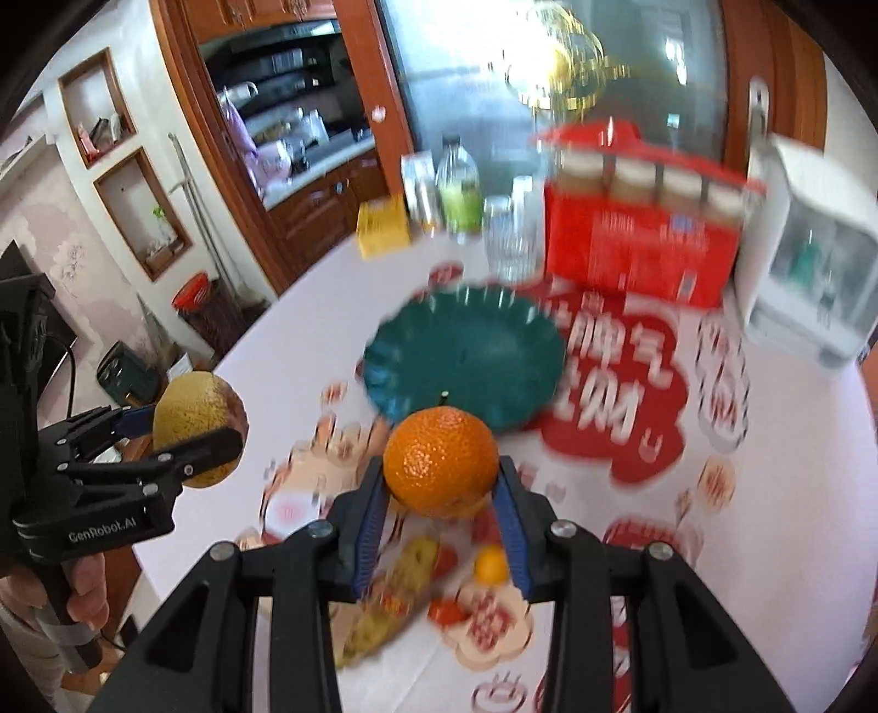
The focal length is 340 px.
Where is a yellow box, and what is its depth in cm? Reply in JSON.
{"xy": [382, 221], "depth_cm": 60.6}
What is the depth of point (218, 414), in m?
0.14
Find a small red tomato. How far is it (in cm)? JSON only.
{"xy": [446, 612], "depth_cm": 22.5}
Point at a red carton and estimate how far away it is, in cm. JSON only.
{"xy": [602, 241], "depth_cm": 37.7}
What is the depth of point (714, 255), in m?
0.31
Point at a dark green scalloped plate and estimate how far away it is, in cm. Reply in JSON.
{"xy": [483, 345], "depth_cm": 40.9}
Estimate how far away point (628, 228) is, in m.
0.34
